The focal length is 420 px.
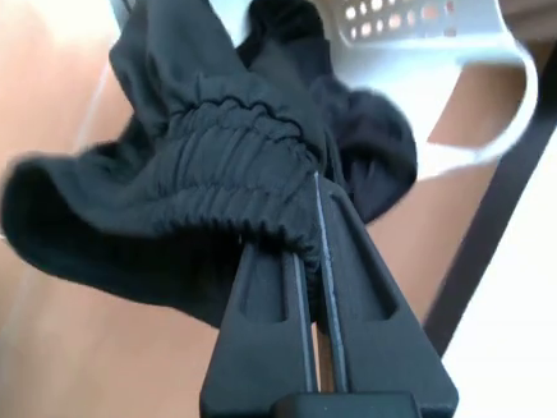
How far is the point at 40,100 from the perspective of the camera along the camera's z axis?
61.9cm

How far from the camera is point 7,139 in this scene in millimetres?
615

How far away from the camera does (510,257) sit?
2.776ft

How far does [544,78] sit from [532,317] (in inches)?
19.68

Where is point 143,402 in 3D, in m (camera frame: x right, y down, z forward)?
(-0.249, 0.357, 0.758)

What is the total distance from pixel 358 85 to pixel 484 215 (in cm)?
48.6

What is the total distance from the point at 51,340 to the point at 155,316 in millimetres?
172

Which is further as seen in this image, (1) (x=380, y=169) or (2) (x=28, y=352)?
(2) (x=28, y=352)

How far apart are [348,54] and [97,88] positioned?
0.401 metres

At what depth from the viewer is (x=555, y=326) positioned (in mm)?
734

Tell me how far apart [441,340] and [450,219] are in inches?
10.52

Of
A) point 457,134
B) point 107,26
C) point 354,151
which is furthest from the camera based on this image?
point 457,134

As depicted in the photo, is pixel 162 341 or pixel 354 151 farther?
pixel 162 341

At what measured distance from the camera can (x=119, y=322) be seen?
71.8cm

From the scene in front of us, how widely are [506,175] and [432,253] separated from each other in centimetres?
23.0

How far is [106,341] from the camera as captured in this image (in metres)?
0.716

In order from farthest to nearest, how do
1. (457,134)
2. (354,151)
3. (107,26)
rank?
1. (457,134)
2. (107,26)
3. (354,151)

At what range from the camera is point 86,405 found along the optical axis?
72.4 centimetres

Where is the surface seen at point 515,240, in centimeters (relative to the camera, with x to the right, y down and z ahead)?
(48.1, 6.5, 84.6)

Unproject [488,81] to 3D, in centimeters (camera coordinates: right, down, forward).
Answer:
(44.4, -27.0, 87.8)

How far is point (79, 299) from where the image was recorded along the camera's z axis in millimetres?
688

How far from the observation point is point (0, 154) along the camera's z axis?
2.021 feet

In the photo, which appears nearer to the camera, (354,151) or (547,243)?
(354,151)
